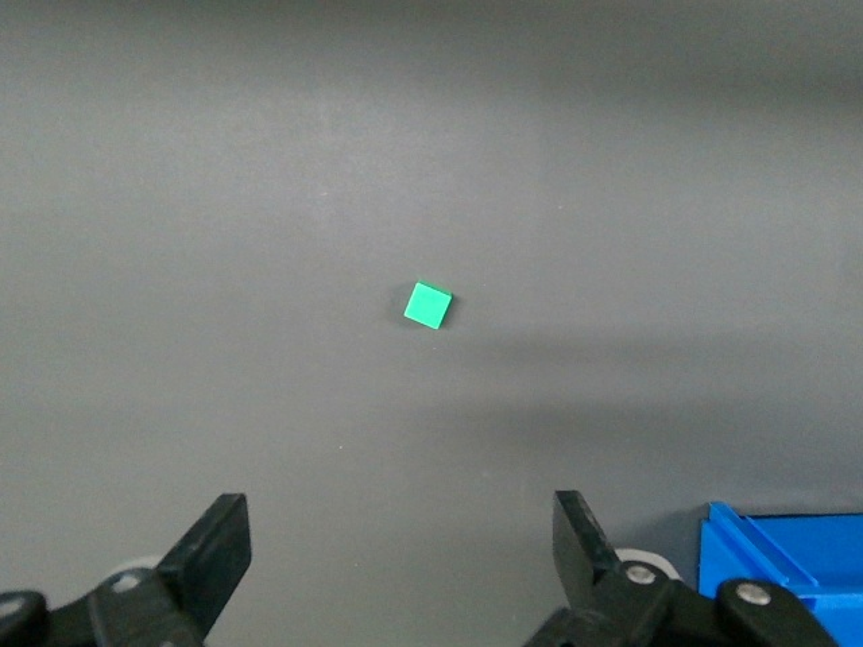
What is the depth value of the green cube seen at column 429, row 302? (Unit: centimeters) 51.7 centimeters from the camera.
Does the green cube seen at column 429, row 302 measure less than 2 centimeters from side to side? no
